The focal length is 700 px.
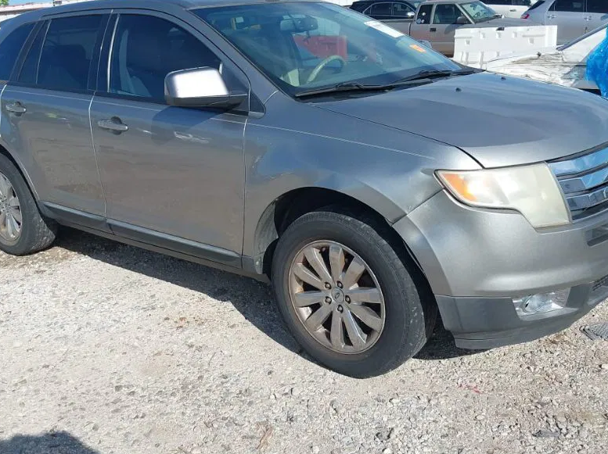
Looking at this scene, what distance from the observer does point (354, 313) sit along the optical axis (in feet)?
10.7

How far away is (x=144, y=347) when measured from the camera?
383cm

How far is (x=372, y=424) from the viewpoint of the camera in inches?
121

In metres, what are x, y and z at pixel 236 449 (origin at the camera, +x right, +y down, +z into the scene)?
(-0.28, 0.93, 2.94)

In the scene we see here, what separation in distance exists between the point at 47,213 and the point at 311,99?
238cm

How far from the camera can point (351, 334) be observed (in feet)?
10.8

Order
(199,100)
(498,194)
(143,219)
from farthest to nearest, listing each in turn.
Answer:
(143,219), (199,100), (498,194)

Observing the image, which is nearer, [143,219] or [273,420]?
[273,420]

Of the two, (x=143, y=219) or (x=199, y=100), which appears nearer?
(x=199, y=100)

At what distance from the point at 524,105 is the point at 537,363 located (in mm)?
1248

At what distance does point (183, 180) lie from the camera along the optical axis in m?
3.76

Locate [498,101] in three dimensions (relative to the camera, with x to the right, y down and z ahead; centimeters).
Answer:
(93, -60, 337)

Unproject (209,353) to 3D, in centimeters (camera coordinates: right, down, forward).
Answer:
(-50, 67, 373)

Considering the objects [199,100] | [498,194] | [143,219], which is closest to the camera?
[498,194]

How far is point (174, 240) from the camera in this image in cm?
396

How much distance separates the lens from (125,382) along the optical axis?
11.4ft

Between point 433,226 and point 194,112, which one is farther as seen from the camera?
point 194,112

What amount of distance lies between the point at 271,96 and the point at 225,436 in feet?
5.27

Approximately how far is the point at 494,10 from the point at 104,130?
1941cm

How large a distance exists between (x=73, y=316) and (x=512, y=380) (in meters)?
2.56

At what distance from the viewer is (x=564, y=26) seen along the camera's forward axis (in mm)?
16836

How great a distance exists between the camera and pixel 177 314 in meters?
4.20

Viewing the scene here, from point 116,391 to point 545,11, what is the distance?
16556 mm
